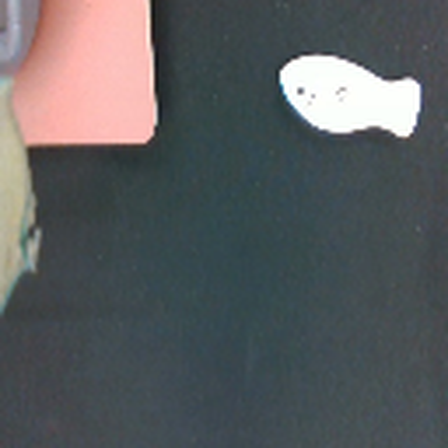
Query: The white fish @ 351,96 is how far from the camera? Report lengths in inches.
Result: The white fish @ 351,96 sits about 11.2 in away.
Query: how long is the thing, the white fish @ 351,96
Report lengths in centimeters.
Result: That's around 9.1 cm.
